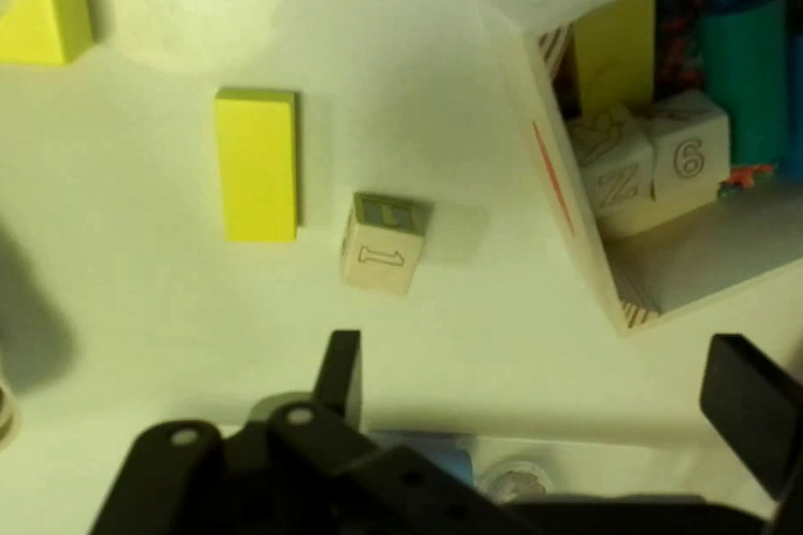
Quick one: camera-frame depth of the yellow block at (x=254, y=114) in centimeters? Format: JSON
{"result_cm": 24.1}
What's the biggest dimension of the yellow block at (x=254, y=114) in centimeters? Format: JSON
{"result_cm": 6.1}
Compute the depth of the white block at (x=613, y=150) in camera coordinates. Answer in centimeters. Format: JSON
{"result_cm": 23.5}
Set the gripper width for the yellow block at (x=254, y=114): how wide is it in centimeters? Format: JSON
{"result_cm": 2.9}
